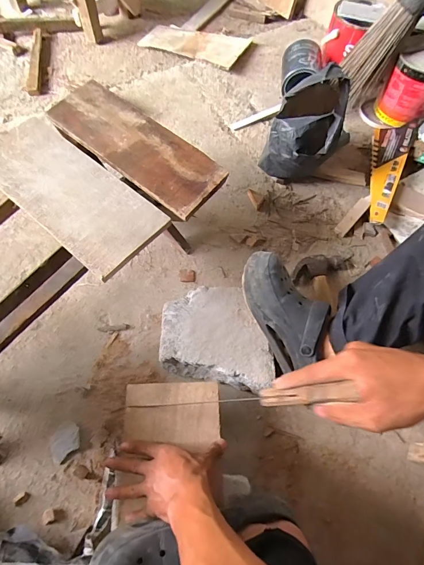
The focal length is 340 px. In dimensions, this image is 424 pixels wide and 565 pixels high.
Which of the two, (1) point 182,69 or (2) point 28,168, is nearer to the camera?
(2) point 28,168

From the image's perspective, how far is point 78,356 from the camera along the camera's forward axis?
0.647 m

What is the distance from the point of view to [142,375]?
2.101 feet

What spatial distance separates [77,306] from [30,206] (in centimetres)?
22.8

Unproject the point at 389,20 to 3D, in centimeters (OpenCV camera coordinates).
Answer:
(40.4, -59.5, 76.2)

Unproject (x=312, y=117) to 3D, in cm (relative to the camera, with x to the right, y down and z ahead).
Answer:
(20.2, -33.0, 67.2)

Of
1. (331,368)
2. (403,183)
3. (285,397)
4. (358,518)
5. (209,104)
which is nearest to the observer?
(331,368)

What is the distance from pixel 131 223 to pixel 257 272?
0.712 ft

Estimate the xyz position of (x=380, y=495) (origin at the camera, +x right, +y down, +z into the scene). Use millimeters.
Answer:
(283, 358, 564)

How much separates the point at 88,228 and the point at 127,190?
92mm

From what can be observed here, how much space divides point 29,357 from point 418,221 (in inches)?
34.94

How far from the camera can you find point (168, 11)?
3.763 ft

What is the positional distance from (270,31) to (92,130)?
855 mm

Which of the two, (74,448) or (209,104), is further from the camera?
(209,104)

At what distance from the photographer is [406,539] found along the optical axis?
1.789 feet

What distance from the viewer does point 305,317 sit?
0.559m

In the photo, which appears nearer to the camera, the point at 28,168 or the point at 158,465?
the point at 158,465

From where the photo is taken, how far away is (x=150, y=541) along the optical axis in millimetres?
393

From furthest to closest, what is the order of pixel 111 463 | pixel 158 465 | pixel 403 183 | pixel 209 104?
pixel 209 104, pixel 403 183, pixel 111 463, pixel 158 465

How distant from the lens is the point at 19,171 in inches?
22.40

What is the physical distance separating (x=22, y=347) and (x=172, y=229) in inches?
14.81

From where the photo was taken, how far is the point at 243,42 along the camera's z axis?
40.52 inches

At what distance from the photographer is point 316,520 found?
556 millimetres
